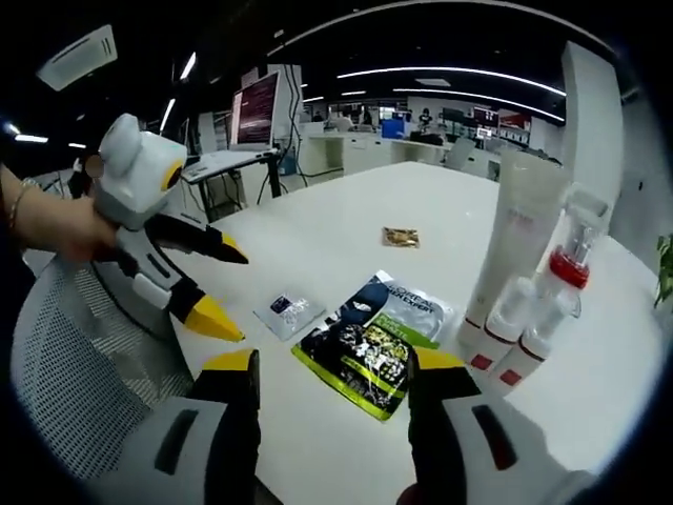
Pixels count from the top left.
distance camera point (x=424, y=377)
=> about 2.9 inches
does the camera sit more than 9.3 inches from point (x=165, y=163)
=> no
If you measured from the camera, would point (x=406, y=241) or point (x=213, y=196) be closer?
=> point (x=406, y=241)
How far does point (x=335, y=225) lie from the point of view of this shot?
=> about 17.3 inches
